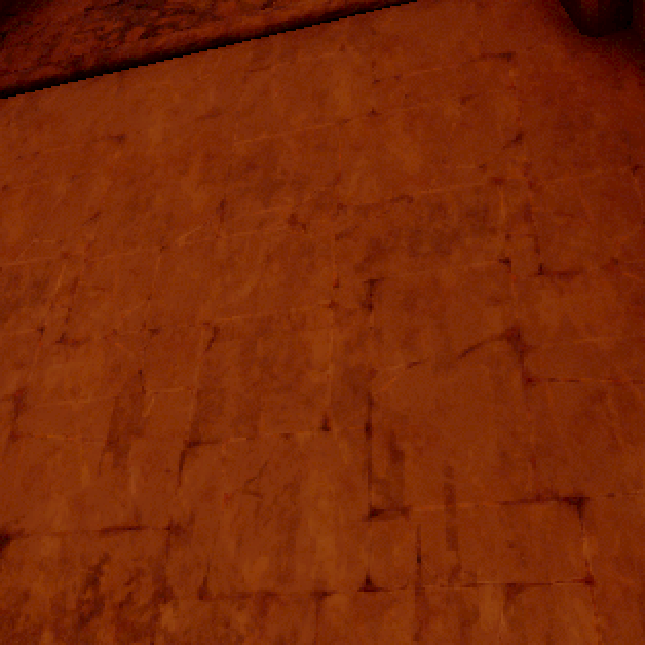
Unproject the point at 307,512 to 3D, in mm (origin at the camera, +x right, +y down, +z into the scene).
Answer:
(-54, 889, 3182)

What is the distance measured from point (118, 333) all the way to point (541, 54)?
322cm

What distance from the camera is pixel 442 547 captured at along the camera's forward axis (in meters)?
2.89

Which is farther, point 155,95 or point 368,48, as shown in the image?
point 155,95

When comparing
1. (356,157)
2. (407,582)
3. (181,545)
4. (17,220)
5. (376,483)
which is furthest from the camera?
(17,220)

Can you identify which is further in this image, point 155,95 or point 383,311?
point 155,95

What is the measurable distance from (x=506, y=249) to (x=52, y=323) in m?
2.87

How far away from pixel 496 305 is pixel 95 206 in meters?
2.98

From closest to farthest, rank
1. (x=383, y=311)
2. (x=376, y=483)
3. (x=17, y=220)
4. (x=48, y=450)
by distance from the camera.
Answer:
1. (x=376, y=483)
2. (x=383, y=311)
3. (x=48, y=450)
4. (x=17, y=220)

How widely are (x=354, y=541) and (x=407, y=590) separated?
12.8 inches

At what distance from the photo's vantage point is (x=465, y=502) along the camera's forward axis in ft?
9.65

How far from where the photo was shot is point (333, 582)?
299 cm

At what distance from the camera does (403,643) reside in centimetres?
277

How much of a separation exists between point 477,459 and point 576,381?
0.60 metres

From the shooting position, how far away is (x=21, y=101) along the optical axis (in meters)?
5.82

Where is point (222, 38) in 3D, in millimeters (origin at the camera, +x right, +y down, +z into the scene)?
(-778, -2302, 5284)

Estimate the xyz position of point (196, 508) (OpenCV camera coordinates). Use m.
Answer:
(-0.60, 0.91, 3.40)

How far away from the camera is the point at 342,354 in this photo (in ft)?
11.6

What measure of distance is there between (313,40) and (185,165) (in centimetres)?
139

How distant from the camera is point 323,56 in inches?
189

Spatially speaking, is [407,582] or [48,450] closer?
[407,582]

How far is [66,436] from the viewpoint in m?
3.89

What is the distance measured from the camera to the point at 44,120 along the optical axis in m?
5.57
